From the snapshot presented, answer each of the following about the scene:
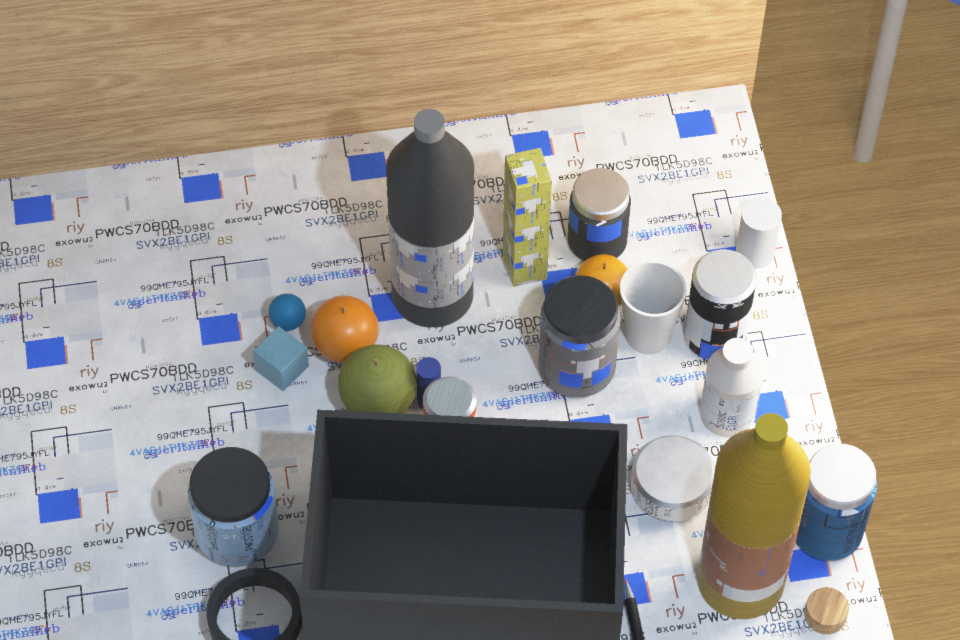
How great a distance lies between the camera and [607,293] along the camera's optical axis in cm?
265.5

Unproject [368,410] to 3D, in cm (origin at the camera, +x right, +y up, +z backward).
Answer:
(-11.4, -9.2, -266.6)

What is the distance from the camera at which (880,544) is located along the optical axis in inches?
139.94

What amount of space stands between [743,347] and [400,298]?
0.38 metres

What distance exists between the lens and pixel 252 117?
2.85m

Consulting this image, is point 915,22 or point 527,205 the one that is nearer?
point 527,205

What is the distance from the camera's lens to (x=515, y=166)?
2657 mm

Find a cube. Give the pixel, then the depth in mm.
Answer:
(280, 358), 2707 mm

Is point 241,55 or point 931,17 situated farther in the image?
point 931,17

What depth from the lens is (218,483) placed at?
2.55 meters

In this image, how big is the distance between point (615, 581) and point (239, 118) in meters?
0.73

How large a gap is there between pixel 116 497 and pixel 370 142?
510 mm

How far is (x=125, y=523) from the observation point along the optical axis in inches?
104.35

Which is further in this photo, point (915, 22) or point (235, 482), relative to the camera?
point (915, 22)

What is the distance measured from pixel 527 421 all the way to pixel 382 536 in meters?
0.22

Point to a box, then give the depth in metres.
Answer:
[526,216], 2.692 metres

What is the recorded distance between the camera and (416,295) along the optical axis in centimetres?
272.6

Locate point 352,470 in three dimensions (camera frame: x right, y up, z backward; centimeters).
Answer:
(-12.7, -15.0, -261.1)

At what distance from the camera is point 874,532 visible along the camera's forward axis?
356.4cm
